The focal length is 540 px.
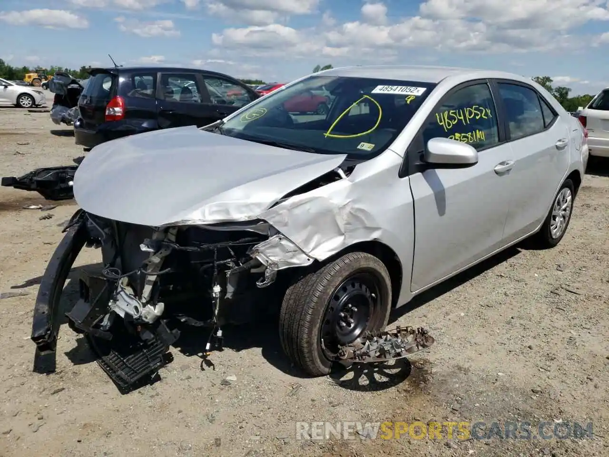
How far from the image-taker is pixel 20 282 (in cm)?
458

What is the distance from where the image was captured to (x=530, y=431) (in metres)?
2.91

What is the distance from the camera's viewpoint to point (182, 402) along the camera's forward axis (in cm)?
306

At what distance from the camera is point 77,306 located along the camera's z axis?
10.5 ft

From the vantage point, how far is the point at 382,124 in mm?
3607

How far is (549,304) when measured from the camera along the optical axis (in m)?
4.50

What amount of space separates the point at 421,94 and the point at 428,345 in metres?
1.71

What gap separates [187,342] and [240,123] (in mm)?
1740

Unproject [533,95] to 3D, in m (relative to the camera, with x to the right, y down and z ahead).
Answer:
(2.09, -1.21, 4.95)

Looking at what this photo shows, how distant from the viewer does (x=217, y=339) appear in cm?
350

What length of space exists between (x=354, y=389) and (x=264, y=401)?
54 cm

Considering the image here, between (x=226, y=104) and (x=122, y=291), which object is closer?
(x=122, y=291)

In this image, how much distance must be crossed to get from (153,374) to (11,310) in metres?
1.63

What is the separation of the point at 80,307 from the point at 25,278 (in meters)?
1.83

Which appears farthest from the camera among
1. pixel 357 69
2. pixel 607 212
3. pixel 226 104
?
pixel 226 104

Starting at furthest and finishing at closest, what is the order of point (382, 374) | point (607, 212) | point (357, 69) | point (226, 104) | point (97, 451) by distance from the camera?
point (226, 104)
point (607, 212)
point (357, 69)
point (382, 374)
point (97, 451)

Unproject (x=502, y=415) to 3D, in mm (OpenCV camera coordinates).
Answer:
(1104, 1043, 3025)

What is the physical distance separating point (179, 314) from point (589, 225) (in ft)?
18.2

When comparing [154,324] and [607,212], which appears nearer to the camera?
[154,324]

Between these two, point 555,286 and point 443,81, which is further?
point 555,286

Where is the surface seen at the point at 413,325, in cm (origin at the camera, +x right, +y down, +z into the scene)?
(81, 72, 404)

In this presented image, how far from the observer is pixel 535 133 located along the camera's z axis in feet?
15.5

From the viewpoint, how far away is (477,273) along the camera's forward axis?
5.07 metres
